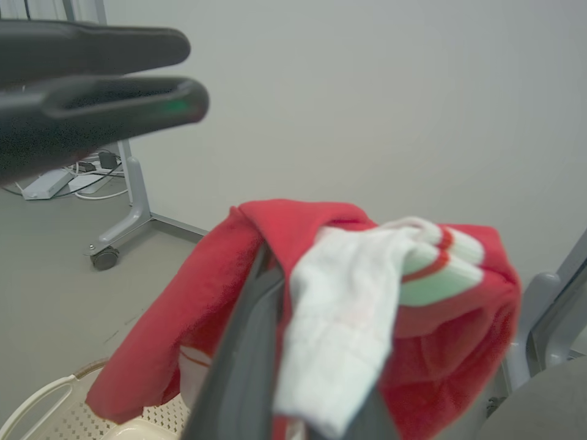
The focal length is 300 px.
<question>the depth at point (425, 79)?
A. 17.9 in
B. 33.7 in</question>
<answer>A</answer>
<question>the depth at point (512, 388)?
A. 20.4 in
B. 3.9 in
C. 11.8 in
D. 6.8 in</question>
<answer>A</answer>
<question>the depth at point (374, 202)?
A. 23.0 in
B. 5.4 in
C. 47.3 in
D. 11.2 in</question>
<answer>A</answer>
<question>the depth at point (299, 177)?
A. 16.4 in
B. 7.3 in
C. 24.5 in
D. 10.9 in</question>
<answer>C</answer>
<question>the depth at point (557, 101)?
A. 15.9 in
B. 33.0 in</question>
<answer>A</answer>
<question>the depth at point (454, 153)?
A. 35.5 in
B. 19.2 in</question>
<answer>B</answer>
